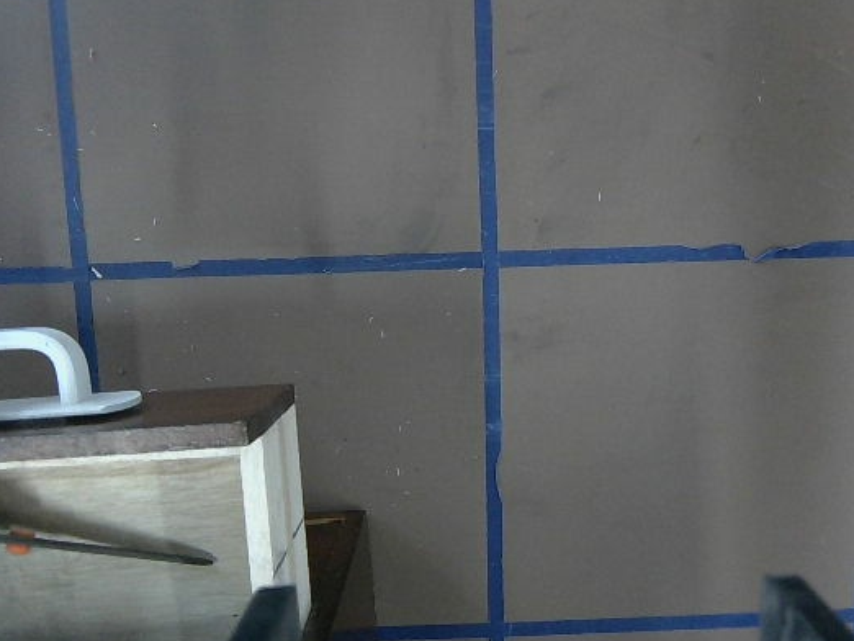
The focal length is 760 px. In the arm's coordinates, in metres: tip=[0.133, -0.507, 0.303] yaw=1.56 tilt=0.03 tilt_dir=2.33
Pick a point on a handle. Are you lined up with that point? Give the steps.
Handle: pixel (48, 342)
Where the gripper would land: (481, 376)
Gap right in the picture ≈ -0.197 m
Gap up in the picture ≈ 0.038 m
Picture right, in the arm's axes = (cos(yaw), sin(yaw)) = (cos(1.56), sin(1.56)) = (0.011, 1.000)
Picture up, in the arm's axes = (-sin(yaw), cos(yaw)) = (-1.000, 0.011)
Move = gap right × picture right + gap up × picture up = -0.197 × (0.011, 1.000) + 0.038 × (-1.000, 0.011) = (-0.040, -0.197) m
New position = tip + move = (0.133, -0.507) + (-0.040, -0.197) = (0.093, -0.704) m
Length of the move = √((-0.040)² + (-0.197)²) = 0.201 m
Lined up (within 0.02 m)? 0.201 ≥ 0.02, so no
